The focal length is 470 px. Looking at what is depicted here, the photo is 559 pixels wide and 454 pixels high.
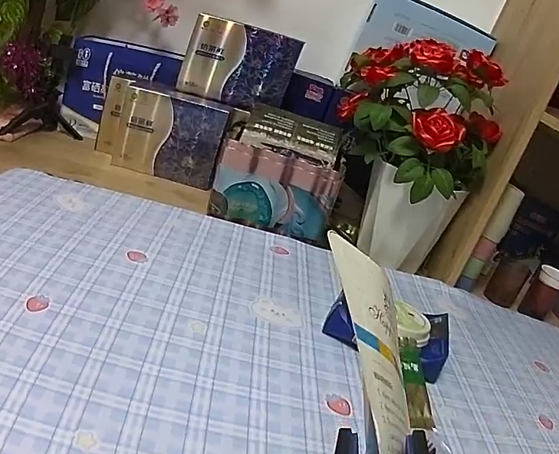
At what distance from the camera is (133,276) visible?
537mm

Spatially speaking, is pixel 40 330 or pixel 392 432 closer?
pixel 392 432

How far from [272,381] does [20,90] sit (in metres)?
0.92

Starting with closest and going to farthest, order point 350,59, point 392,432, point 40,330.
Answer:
point 392,432 < point 40,330 < point 350,59

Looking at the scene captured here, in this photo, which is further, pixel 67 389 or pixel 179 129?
pixel 179 129

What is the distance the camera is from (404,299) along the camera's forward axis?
702mm

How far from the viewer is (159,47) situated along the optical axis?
3.428 feet

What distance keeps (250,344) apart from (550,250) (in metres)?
0.91

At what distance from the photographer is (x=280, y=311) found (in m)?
0.56

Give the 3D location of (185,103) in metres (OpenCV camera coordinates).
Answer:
(-0.185, -0.240, 0.878)

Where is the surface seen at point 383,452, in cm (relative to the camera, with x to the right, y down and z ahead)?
(2.5, 5.6, 10.6)

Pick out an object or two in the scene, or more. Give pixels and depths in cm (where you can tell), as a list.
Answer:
- white printed pouch [375,340]
- table [76,310]: 44.8 cm

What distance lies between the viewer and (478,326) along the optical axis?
694 millimetres

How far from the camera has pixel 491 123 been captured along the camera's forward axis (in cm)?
74.2

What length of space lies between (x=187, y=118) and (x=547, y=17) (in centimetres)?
69.7

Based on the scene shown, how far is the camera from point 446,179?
681mm

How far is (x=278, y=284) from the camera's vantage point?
24.55 inches

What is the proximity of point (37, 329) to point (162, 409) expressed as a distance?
0.15 m
